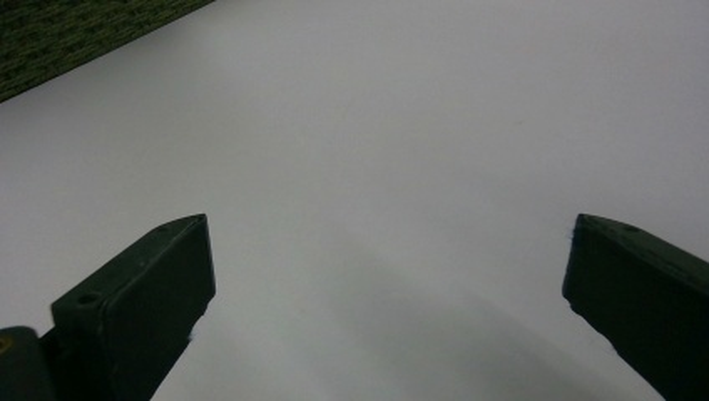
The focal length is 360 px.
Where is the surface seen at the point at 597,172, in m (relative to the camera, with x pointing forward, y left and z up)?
(0.160, -0.108, 0.012)

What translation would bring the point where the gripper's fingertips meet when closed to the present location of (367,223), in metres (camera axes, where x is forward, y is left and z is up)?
(0.055, 0.003, -0.004)

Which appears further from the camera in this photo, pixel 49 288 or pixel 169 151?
pixel 169 151

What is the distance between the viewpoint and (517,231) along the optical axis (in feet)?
0.489

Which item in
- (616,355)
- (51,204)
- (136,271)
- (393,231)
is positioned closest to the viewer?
(136,271)

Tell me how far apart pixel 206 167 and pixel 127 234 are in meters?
0.056

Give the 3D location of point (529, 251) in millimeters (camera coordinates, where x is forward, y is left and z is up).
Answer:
(142, -69, -20)

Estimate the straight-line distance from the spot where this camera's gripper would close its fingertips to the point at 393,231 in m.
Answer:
0.050

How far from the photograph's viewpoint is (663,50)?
206 mm

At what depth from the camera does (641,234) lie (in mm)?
75

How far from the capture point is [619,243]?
7.3 cm

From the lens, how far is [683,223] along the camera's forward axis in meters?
0.137

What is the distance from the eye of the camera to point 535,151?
175 millimetres

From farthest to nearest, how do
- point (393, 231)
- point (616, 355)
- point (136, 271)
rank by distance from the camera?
point (393, 231) > point (616, 355) > point (136, 271)

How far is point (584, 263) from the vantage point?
0.083 m

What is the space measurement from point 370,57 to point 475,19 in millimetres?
87

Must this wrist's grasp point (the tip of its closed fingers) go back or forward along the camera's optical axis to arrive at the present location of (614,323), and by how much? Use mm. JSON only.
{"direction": "back", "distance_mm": 36}

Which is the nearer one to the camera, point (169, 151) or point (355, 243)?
point (355, 243)

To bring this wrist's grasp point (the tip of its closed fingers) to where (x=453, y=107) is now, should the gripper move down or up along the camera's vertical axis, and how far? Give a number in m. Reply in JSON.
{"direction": "up", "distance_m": 0.060}

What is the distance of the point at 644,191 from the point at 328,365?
0.145 m

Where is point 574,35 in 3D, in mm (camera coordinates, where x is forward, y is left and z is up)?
(234, -143, 106)

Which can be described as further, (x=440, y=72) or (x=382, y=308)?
(x=440, y=72)

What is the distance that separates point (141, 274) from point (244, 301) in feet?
0.309

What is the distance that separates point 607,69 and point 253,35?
0.927 ft

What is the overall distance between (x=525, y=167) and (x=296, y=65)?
18.8 centimetres

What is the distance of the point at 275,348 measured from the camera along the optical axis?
0.137m

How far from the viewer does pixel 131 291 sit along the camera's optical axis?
6.1 centimetres
